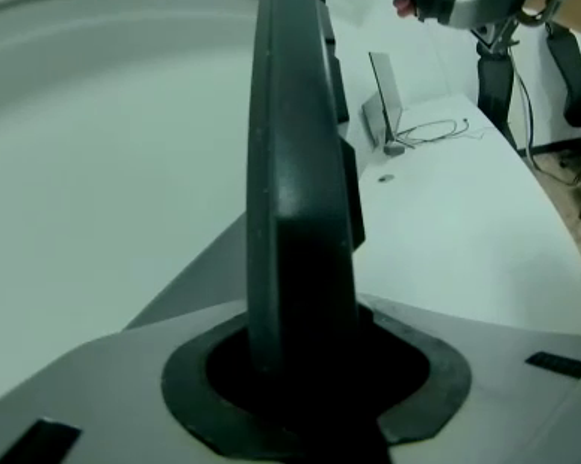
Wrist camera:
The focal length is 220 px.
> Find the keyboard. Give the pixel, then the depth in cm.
[294, 149], 7.2 cm
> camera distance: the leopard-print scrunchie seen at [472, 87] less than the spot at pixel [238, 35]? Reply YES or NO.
I don't see the leopard-print scrunchie anywhere in the frame.
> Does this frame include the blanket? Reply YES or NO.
NO.
